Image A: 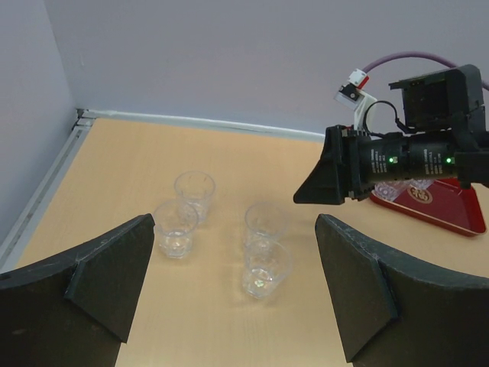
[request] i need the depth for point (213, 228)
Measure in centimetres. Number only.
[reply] 49.7
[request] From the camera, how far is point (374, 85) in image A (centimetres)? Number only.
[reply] 66.1
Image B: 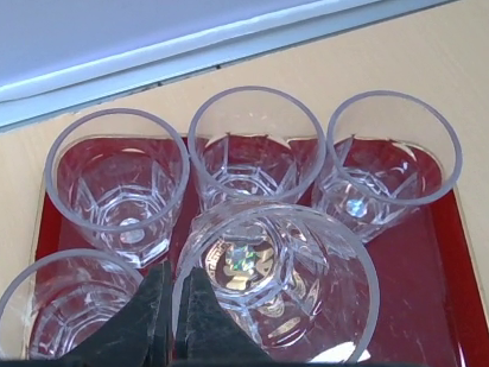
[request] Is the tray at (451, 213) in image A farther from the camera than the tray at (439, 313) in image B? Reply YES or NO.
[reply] YES
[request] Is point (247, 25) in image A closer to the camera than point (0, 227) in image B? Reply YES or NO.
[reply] NO
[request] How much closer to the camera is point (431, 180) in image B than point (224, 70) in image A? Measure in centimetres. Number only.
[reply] 34.2
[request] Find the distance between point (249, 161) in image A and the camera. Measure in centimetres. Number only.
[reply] 62.9
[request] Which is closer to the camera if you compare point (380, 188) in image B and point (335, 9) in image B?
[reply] point (380, 188) in image B
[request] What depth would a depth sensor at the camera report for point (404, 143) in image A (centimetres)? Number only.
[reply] 34.0
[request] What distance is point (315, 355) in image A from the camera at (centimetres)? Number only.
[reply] 38.8
